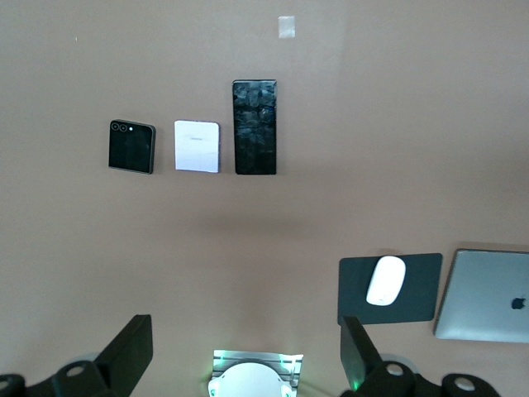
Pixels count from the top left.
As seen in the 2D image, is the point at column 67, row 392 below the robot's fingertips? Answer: yes
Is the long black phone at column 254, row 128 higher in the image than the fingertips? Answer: yes
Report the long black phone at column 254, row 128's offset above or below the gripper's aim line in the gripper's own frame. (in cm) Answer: up by 15.2 cm
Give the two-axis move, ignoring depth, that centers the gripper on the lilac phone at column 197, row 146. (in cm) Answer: left by 10.9 cm; up by 12.3 cm
